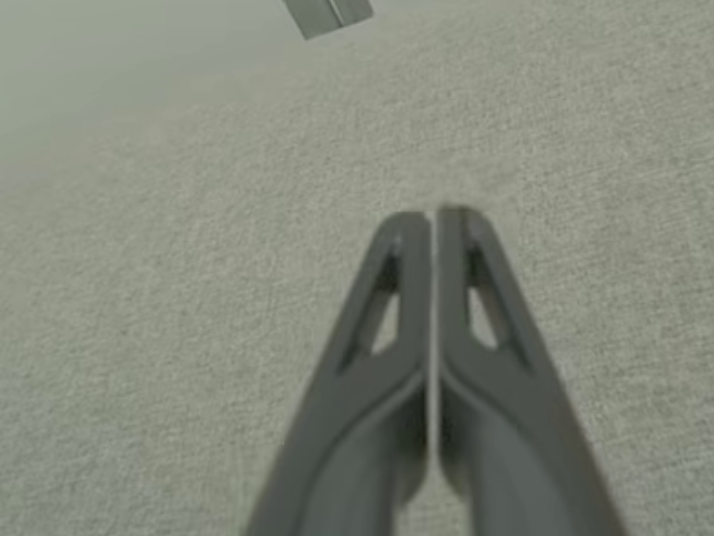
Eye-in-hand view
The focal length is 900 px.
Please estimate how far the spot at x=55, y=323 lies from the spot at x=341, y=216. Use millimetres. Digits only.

125

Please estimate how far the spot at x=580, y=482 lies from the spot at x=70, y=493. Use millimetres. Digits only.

251

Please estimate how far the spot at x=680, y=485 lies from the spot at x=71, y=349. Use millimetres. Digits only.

229

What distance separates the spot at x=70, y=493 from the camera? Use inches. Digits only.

11.5

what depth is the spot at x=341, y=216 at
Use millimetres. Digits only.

333

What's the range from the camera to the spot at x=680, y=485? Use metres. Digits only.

0.208

